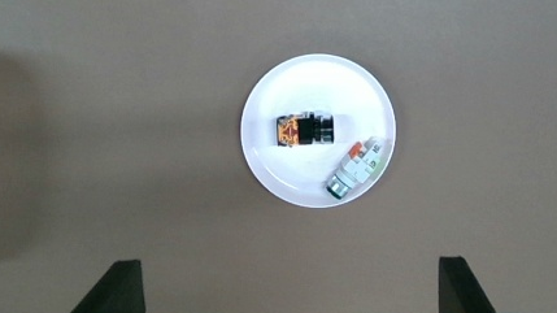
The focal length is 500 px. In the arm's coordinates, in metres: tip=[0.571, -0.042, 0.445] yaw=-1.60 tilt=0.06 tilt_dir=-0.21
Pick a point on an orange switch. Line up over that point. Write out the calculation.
Orange switch: pixel (305, 129)
Where the gripper would land: (307, 115)
Error right in the picture ≈ -0.002 m
Error up in the picture ≈ -0.014 m
Picture right, in the arm's axes = (cos(yaw), sin(yaw)) = (cos(-1.60), sin(-1.60)) = (-0.029, -1.000)
Picture up, in the arm's axes = (-sin(yaw), cos(yaw)) = (1.000, -0.029)
Move = error right × picture right + error up × picture up = -0.002 × (-0.029, -1.000) + (-0.014) × (1.000, -0.029) = (-0.014, 0.002) m
New position = tip + move = (0.571, -0.042) + (-0.014, 0.002) = (0.557, -0.040) m
Distance to move = √((-0.014)² + 0.002²) = 0.014 m
Lined up already (within 0.02 m)? 0.014 < 0.02, so yes
